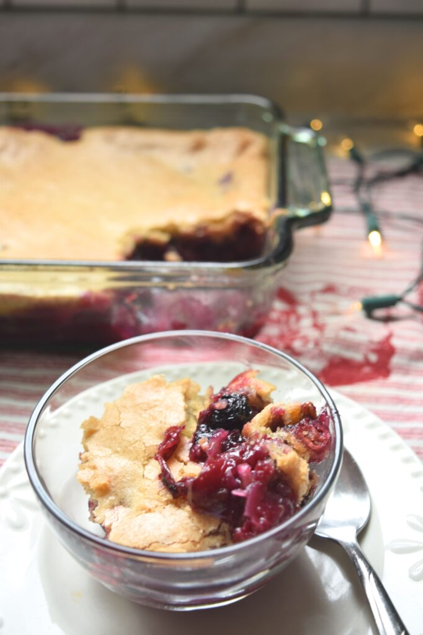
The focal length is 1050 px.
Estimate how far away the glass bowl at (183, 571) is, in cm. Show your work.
Opposite edges: (23, 460), (341, 460)
Physical span ≈ 13.4 cm
Apparent span = 341 − 23 = 318 px
Depth = focal length × physical span ÷ apparent span = 1050 × 13.4 ÷ 318 = 44.2 cm
